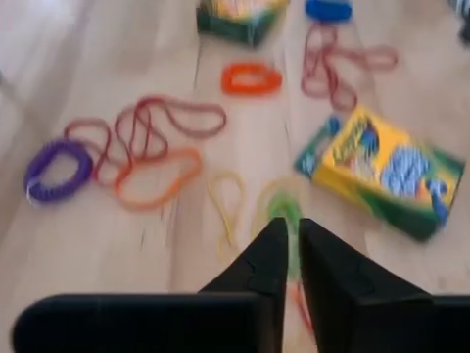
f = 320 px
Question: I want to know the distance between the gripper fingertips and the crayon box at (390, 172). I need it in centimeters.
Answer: 15.6

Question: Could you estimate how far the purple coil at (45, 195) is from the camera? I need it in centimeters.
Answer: 22.9

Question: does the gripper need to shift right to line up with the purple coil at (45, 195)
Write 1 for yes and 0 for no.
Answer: 0

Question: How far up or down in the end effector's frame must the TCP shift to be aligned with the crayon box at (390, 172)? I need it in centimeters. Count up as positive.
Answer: -2.1

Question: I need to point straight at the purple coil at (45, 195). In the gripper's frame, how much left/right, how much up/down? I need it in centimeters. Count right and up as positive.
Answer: -17.0, -3.4

